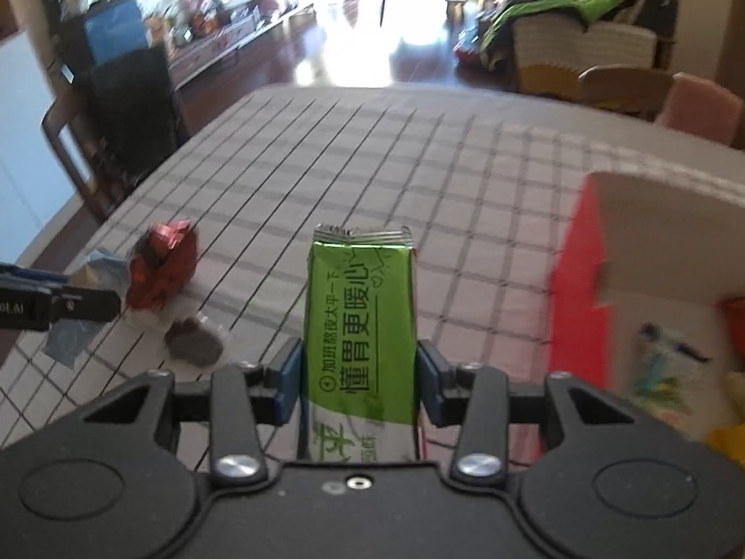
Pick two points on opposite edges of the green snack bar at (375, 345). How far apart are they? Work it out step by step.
Physical size ~ 3.7 cm
Endpoints: (304, 343), (416, 347)
Size in pixels = sqrt((416 - 304)**2 + (347 - 343)**2) = 112 px
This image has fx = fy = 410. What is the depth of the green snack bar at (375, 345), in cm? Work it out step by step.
Depth = focal length * physical size / size in pixels = 410 * 3.7 / 112 = 13.5 cm
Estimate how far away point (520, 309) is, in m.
0.301
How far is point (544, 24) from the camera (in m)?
1.452
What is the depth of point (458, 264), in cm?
33.8
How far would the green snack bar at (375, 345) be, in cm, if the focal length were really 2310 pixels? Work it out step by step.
Depth = focal length * physical size / size in pixels = 2310 * 3.7 / 112 = 76.3 cm
